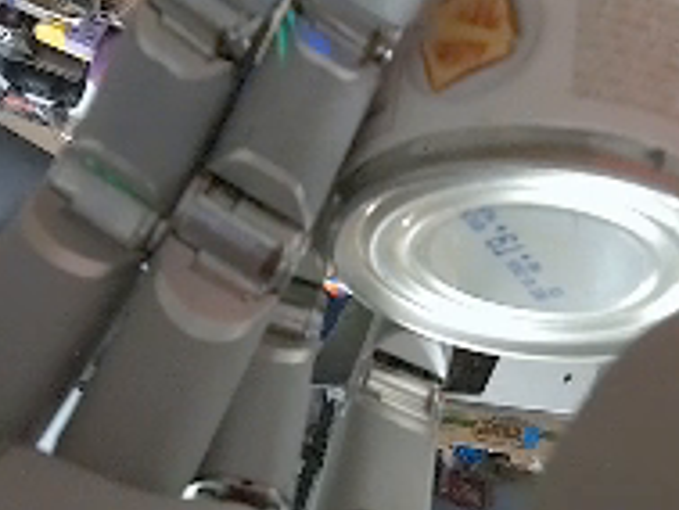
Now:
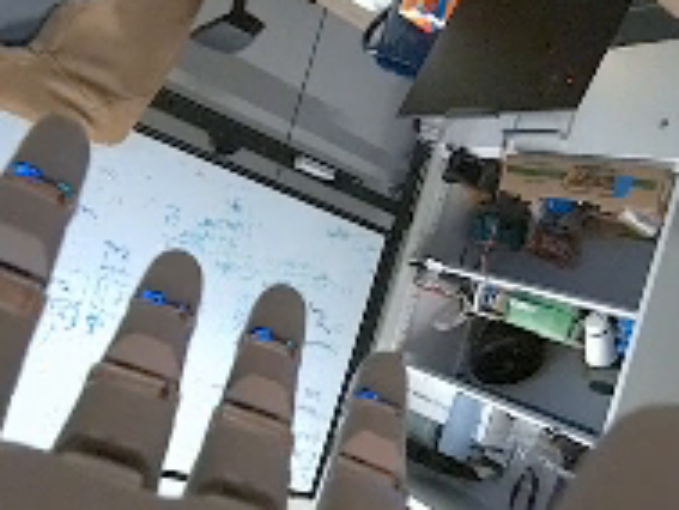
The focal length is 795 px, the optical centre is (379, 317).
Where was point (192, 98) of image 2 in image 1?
hidden
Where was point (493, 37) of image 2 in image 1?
hidden
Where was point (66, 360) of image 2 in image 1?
out of view
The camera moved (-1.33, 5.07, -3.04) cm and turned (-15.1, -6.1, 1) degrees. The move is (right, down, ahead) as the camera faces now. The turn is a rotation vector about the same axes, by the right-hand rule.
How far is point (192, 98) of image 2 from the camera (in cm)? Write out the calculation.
Same point in image 1: hidden, so can't triangulate
Depth by eye ≈ 207.9 cm
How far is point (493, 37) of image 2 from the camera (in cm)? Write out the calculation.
Same point in image 1: hidden, so can't triangulate
Depth by eye ≈ 88.8 cm
